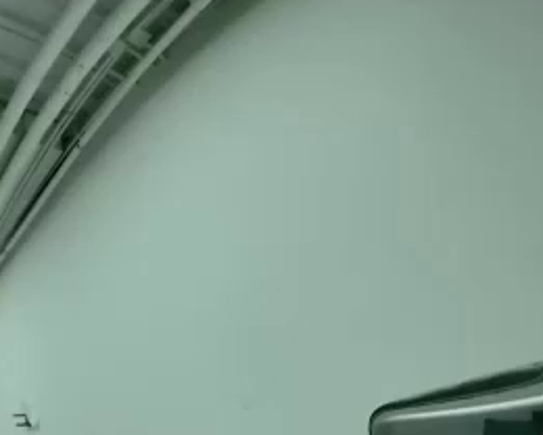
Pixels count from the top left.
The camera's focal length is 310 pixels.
### camera distance: the spot at pixel (172, 400) less than the spot at pixel (143, 335)? Write 1 for yes and 0 for no.
1

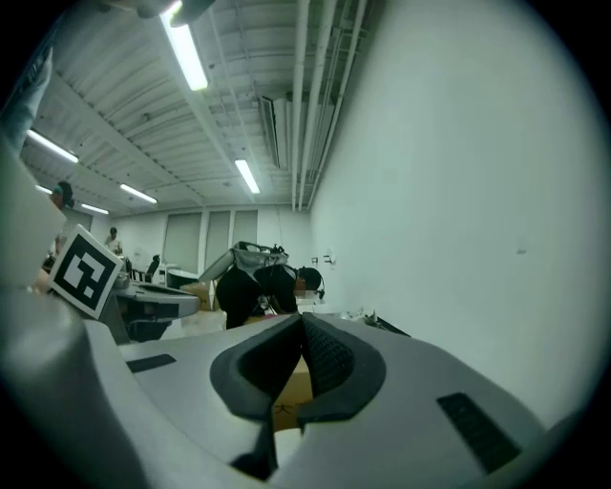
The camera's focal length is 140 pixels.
### camera distance: the spot at pixel (298, 124) less than the spot at pixel (210, 244)? Write 1 for yes and 0 for no.
1

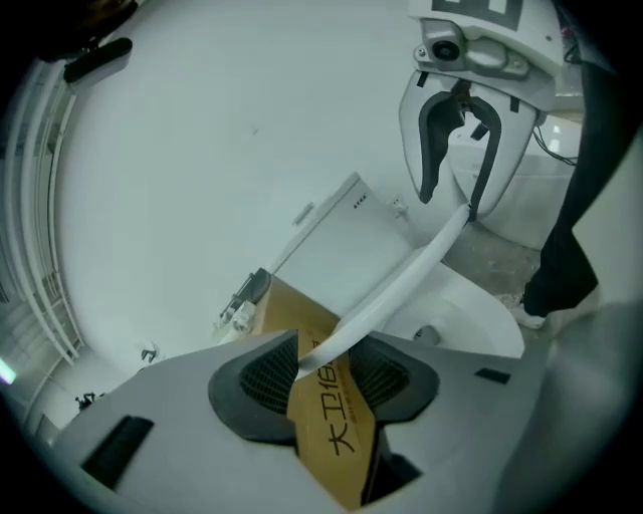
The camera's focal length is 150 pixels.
### camera distance: the spot at pixel (439, 223) less than the spot at pixel (397, 341)? Write 1 for yes and 0 for no.
0

